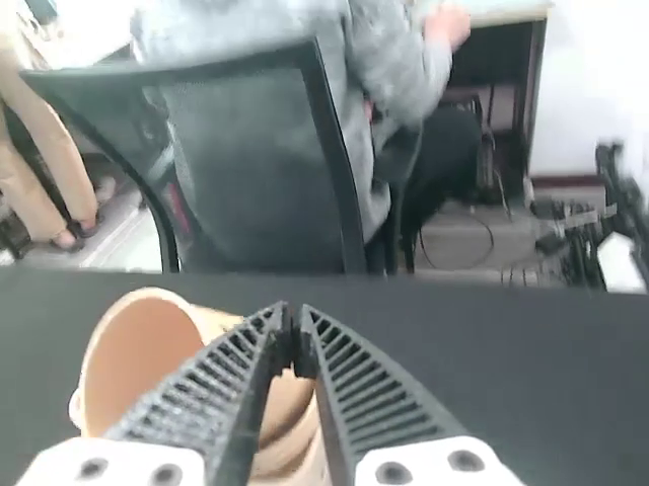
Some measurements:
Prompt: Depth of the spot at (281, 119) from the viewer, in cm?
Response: About 62.8cm.

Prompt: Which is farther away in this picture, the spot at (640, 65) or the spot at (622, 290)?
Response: The spot at (640, 65).

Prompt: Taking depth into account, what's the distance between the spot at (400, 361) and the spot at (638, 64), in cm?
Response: About 123.2cm.

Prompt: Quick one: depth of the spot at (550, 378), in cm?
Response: About 37.0cm.

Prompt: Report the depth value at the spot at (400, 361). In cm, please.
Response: About 41.1cm.

